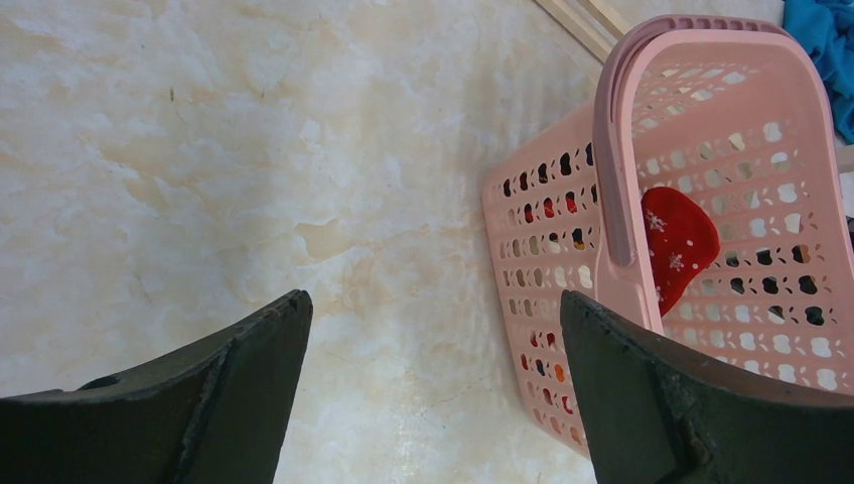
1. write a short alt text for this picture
a gripper's two dark fingers reach over a marbled cream surface beside a pink plastic basket.
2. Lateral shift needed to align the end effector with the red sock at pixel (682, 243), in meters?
0.200 m to the right
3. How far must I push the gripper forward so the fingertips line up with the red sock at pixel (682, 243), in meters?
Roughly 0.144 m
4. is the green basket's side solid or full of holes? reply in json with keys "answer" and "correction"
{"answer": "full of holes", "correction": "the basket is pink, not green"}
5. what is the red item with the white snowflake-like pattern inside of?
the pink plastic basket
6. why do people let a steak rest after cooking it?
resting lets the juices settle back into the meat so fewer run out when you cut it.
